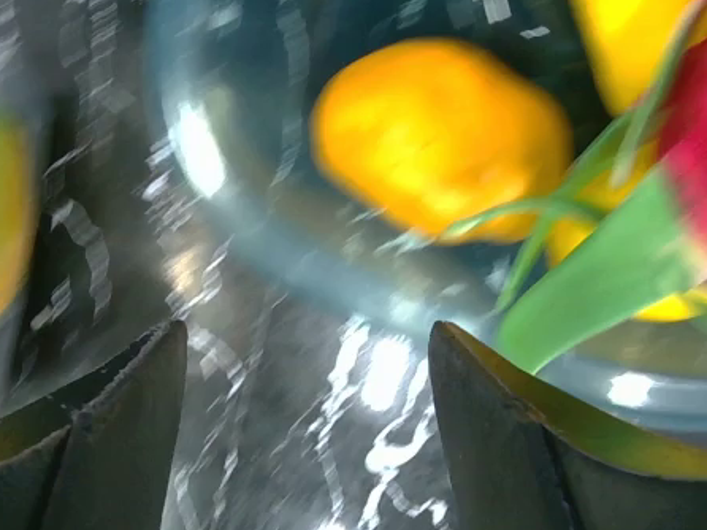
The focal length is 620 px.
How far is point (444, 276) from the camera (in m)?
0.274
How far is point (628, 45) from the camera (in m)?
0.187
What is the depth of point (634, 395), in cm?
19.6
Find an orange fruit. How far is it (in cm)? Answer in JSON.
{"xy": [443, 135], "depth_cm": 20.0}
